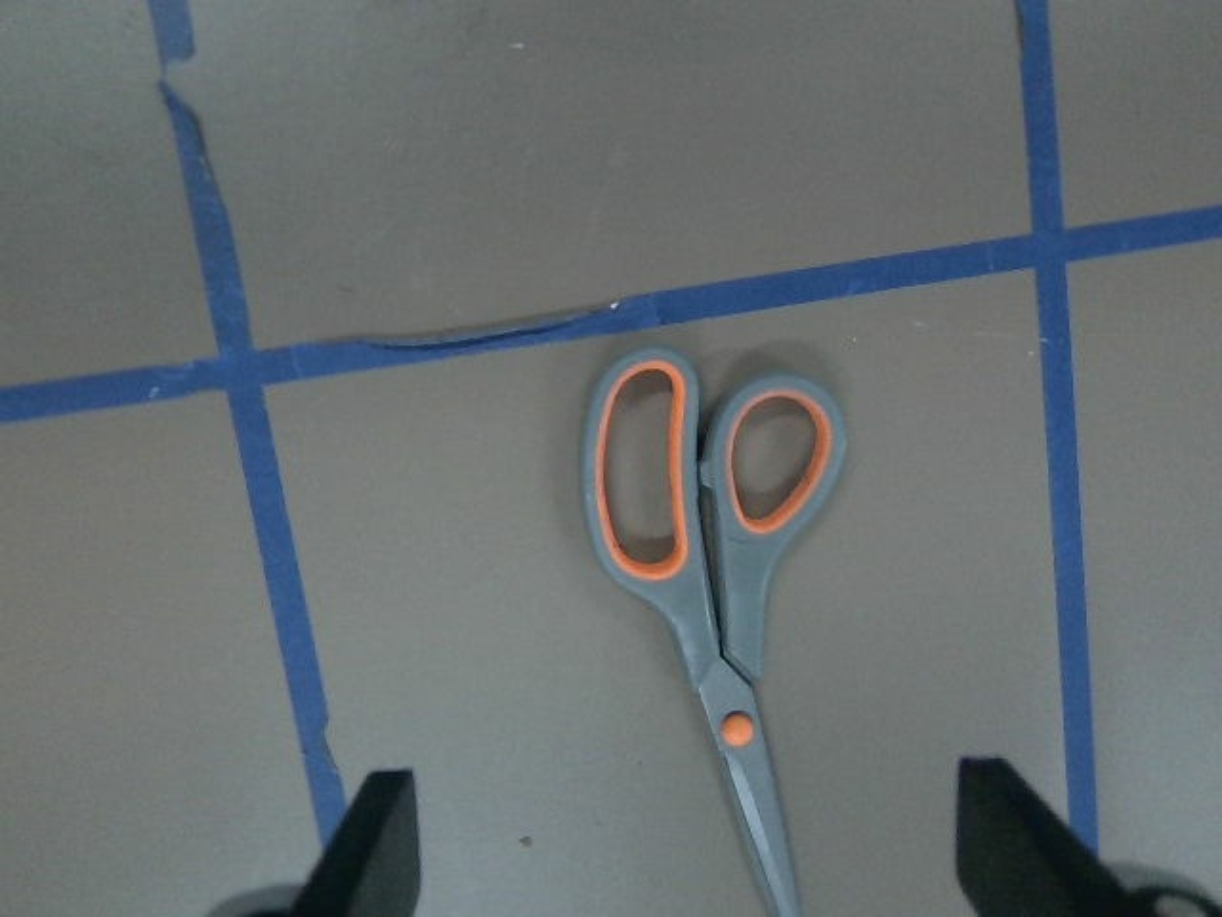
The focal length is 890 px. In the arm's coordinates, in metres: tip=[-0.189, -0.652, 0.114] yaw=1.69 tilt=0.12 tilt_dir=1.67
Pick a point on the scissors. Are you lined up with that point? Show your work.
Scissors: at (715, 612)
Spot straight below the gripper: (613, 613)
Offset right in the picture ≈ 0.030 m
Offset up in the picture ≈ 0.000 m
Picture right, in the arm's axes = (cos(yaw), sin(yaw)) = (cos(1.69), sin(1.69)) = (-0.119, 0.993)
Picture up, in the arm's axes = (-sin(yaw), cos(yaw)) = (-0.993, -0.119)
Move = offset right * picture right + offset up * picture up = 0.030 * (-0.119, 0.993) + 0.000 * (-0.993, -0.119) = (-0.004, 0.030) m
Goal = tip + move = (-0.189, -0.652) + (-0.004, 0.030) = (-0.193, -0.622) m
Length of the move = sqrt((-0.004)^2 + 0.030^2) = 0.030 m
Lined up (within 0.02 m)? 0.030 >= 0.02, so no
